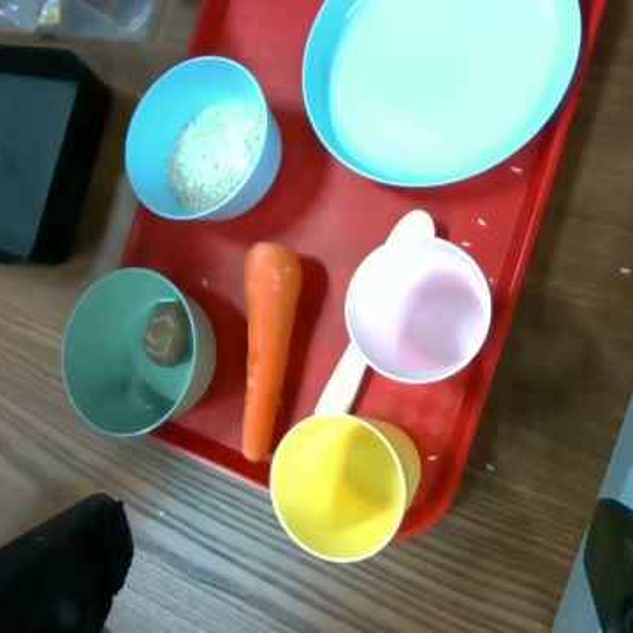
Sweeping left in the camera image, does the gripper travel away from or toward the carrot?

toward

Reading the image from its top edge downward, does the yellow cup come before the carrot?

no

